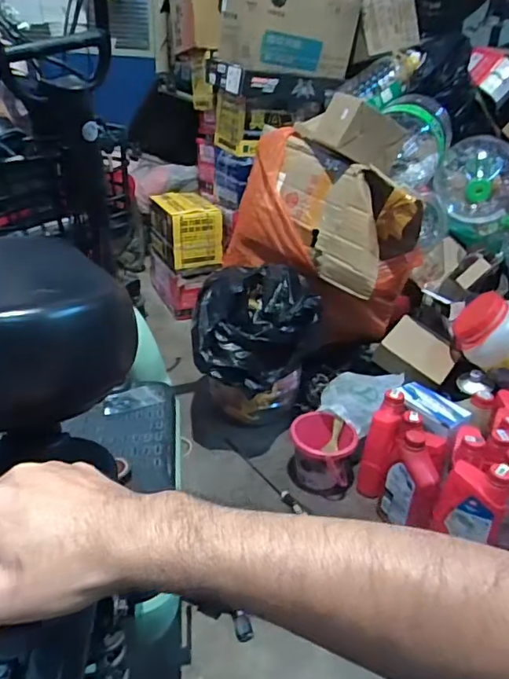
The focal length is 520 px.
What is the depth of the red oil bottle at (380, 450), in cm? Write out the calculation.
Opposite edges: (395, 390), (365, 497)
Physical size ~ 24.6 cm
Size in the image = sqrt((395 - 365)**2 + (497 - 390)**2) = 111 px
Depth = focal length * physical size / size in the image = 520 * 24.6 / 111 = 115.2 cm
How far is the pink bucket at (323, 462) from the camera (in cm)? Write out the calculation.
Opposite edges: (324, 412), (324, 496)
Physical size ~ 19.5 cm
Size in the image = 496 - 412 = 84 px
Depth = focal length * physical size / size in the image = 520 * 19.5 / 84 = 120.7 cm
